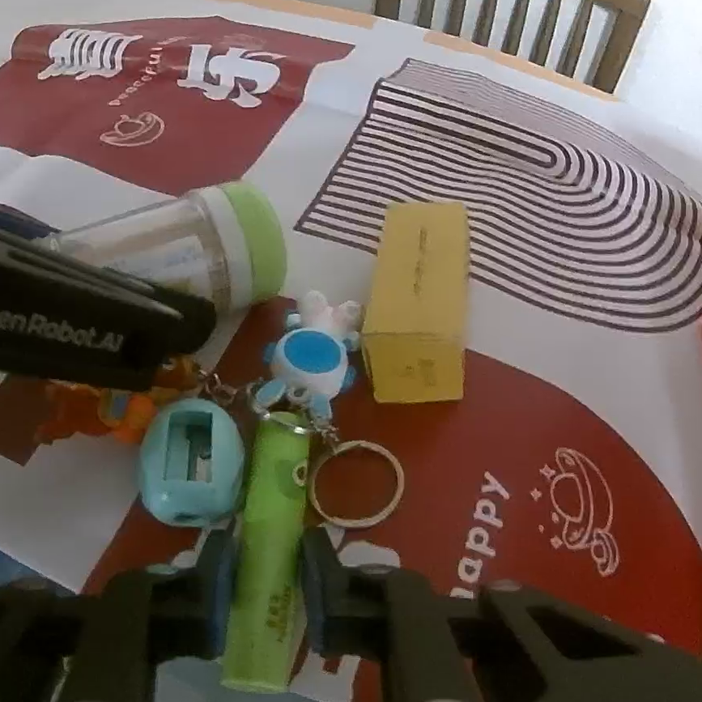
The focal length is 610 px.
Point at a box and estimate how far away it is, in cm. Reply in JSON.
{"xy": [414, 323], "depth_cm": 17.9}
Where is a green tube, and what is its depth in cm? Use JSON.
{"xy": [266, 608], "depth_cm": 12.9}
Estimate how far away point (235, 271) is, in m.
0.185
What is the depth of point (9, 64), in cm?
34.5
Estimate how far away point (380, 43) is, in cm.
37.3
